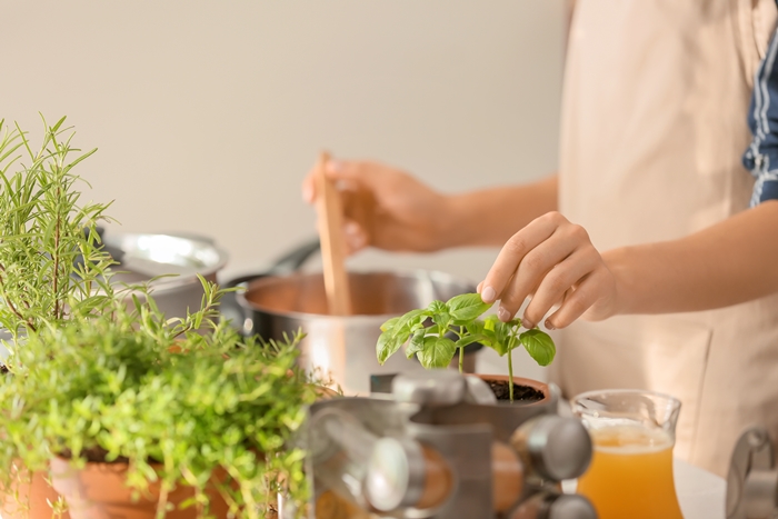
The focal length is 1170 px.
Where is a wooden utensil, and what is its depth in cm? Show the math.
Pixel: (332, 241)
Edge pixels: (322, 152), (340, 315)
Size in pixels = √((340 − 322)² + (315 − 152)²) = 164 px
Physical size ≈ 18.6 cm
Distance from the camera = focal length × physical size ÷ size in pixels = 1170 × 18.6 ÷ 164 = 132.7 cm
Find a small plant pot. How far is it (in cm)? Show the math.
Pixel: (519, 389)
Edge pixels: (476, 376), (550, 397)
Size in pixels = √((550 − 476)² + (397 − 376)²) = 77 px
Physical size ≈ 5.0 cm
Distance from the camera = focal length × physical size ÷ size in pixels = 1170 × 5.0 ÷ 77 = 76.0 cm
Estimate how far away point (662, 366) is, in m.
1.368
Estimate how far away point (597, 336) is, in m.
1.420
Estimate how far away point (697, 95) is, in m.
1.302
